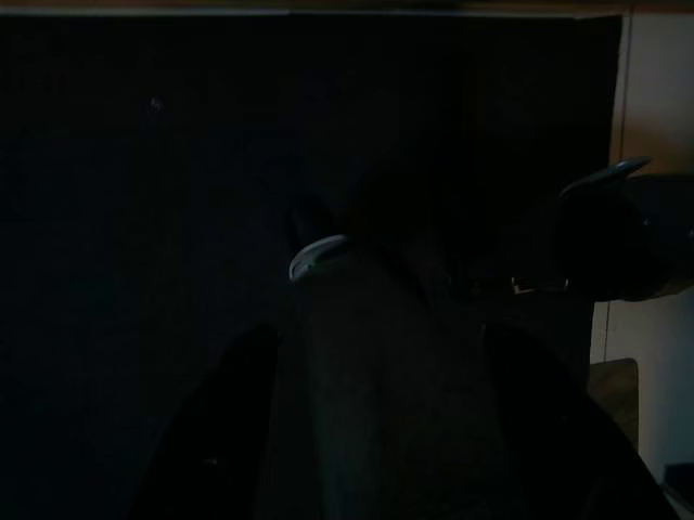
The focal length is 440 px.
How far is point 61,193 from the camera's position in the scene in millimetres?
582

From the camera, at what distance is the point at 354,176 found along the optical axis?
0.619 meters

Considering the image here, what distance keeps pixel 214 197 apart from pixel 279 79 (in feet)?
0.595

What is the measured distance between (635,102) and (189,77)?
63.4 cm

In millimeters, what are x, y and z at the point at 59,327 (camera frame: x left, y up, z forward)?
(409, -95, 619)

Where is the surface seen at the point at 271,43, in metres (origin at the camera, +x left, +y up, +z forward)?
(0.101, 0.282, 0.573)

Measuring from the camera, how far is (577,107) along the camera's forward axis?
25.07 inches

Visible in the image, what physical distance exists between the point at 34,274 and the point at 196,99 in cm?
32.7

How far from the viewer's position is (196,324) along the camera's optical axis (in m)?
0.642

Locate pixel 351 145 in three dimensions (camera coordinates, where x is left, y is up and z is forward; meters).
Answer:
(-0.004, 0.158, 0.611)

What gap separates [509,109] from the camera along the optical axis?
2.068 feet

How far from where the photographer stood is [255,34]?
1.862ft

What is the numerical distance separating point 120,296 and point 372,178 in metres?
0.391

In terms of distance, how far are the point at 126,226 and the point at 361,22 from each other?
420 millimetres

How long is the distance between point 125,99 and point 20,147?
14.8 centimetres

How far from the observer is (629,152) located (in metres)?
0.651

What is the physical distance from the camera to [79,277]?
60.9cm

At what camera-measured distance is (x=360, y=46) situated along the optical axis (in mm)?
588
